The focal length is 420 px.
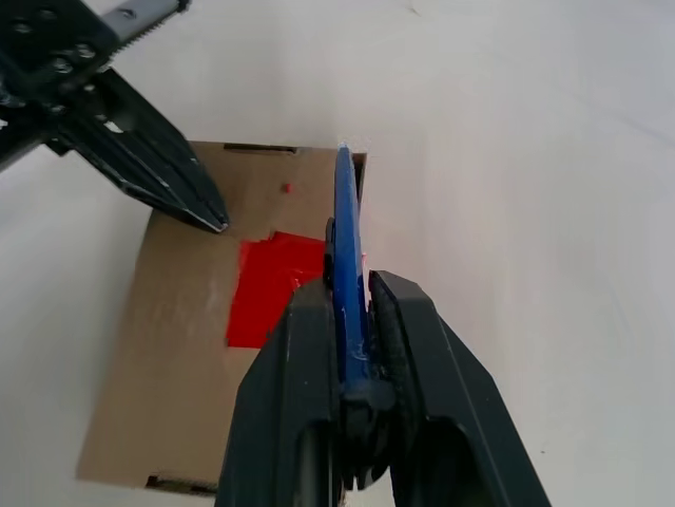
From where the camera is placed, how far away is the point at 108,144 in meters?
0.147

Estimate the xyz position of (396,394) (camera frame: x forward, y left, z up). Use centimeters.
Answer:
(6.4, -1.0, -2.2)

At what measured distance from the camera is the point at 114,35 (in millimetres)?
149

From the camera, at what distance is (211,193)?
0.166 metres

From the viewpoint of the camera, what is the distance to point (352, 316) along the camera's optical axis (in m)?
0.077

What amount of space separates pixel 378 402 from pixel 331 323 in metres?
0.015

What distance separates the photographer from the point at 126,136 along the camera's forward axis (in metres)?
0.150

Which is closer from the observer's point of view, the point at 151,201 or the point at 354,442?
the point at 354,442

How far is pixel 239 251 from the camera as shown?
0.551 feet

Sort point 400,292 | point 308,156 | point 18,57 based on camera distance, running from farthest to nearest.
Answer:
point 308,156
point 18,57
point 400,292

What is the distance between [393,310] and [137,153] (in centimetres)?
12.0

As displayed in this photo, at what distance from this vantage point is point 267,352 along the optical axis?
2.66 inches

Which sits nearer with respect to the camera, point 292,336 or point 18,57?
point 292,336

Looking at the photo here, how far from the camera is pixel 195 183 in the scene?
162mm

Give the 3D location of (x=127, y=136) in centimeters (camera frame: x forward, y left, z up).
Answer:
(15.0, 7.3, 4.1)

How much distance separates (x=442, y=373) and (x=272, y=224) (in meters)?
0.121

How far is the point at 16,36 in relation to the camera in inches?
5.25

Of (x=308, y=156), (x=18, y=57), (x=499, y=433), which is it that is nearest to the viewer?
(x=499, y=433)

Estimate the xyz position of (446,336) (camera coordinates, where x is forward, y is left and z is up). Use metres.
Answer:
(0.068, -0.019, -0.014)

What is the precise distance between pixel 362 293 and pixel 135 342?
0.115m

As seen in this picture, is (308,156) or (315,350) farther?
(308,156)

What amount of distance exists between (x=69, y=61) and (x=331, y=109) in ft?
0.542
